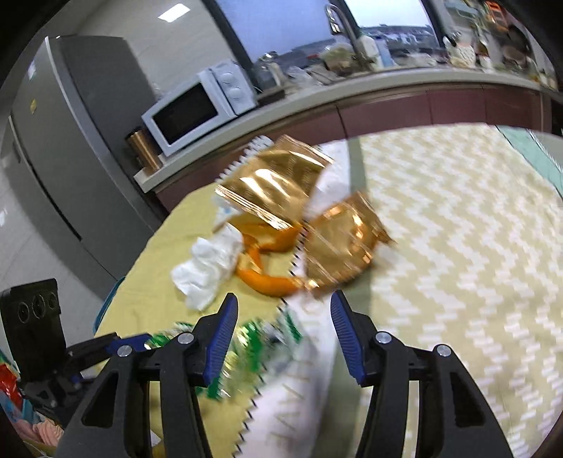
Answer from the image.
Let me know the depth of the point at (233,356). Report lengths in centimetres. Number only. 15.6
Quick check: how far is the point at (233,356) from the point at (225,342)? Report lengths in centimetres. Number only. 8.4
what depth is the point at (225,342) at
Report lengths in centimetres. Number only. 8.8
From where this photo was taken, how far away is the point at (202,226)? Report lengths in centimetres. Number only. 33.9
